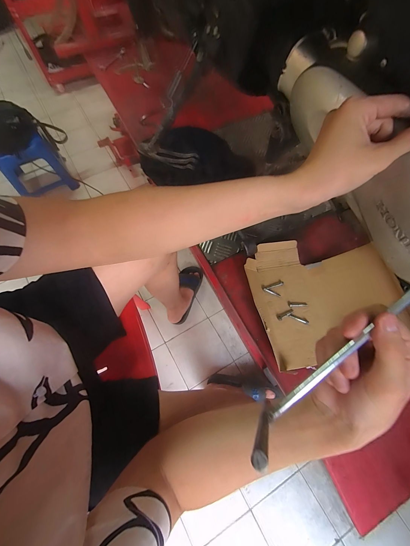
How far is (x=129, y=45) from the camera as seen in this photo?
0.875 meters

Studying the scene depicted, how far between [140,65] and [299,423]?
109.6 cm

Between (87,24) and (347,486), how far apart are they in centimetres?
175.2

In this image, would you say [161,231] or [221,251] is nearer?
[161,231]

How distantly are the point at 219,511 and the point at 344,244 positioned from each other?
901mm

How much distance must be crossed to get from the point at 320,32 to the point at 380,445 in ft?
3.088

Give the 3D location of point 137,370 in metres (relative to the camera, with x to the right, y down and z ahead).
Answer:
(-0.156, 0.228, 0.541)

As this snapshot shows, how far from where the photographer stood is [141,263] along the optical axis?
48.4 centimetres

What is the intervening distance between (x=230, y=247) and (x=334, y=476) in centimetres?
74.4

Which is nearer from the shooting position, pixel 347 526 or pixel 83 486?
pixel 83 486

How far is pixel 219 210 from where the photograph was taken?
0.258 m

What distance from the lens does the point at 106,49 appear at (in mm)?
864

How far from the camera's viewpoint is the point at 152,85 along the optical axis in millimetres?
788

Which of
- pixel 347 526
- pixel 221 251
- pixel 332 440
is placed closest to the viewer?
pixel 332 440

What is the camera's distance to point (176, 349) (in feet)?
2.996

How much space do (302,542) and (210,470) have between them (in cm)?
79.3

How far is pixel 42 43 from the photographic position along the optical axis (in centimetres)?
144.2

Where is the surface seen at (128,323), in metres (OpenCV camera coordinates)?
(-0.182, 0.124, 0.566)

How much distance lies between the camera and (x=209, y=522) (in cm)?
71.0

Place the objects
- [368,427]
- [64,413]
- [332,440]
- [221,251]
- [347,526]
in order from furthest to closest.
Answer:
[347,526] > [221,251] > [64,413] > [332,440] > [368,427]

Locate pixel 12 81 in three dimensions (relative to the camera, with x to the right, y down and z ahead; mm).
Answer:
(-1189, -1184, 1537)

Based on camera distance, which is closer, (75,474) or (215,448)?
(75,474)

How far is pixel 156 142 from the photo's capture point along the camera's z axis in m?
0.524
